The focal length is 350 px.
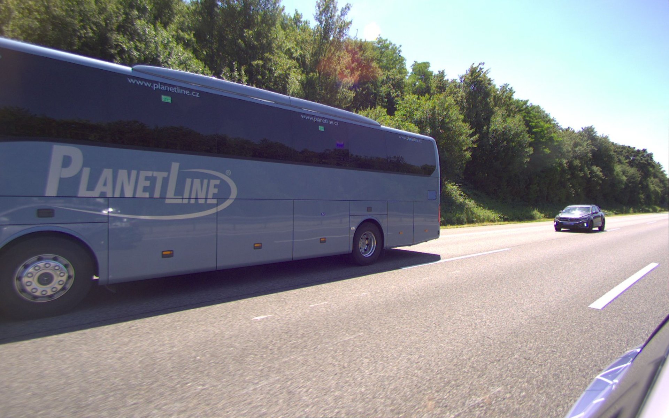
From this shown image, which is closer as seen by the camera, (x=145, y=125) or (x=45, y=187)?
(x=45, y=187)

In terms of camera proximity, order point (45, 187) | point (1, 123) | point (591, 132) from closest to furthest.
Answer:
point (1, 123)
point (45, 187)
point (591, 132)

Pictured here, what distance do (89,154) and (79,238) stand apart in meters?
1.32

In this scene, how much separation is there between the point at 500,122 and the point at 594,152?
150ft

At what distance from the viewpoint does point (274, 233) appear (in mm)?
6640

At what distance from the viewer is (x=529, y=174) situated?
43.6 metres

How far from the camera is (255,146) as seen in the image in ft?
21.0

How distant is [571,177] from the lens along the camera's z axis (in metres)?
56.3

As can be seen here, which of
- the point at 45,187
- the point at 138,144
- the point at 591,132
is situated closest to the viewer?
the point at 45,187

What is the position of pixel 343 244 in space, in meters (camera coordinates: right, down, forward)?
(0.31, 0.85, 7.81)

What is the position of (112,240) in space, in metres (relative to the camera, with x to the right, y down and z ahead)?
(-3.10, 0.48, 4.92)

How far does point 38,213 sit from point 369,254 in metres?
6.22

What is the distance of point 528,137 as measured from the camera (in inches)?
1545

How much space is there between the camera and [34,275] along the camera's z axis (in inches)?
171

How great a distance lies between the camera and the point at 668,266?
27.0 feet

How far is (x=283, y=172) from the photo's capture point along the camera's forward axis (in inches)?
266

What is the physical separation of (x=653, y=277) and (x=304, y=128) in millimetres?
7791

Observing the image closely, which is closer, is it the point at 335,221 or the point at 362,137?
the point at 335,221

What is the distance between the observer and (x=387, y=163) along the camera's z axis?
9.27 metres

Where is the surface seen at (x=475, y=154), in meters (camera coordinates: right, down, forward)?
(15.86, -5.36, 37.80)

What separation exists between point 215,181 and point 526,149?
130ft

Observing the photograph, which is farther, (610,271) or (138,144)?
(610,271)

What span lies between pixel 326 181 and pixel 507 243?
8.82m
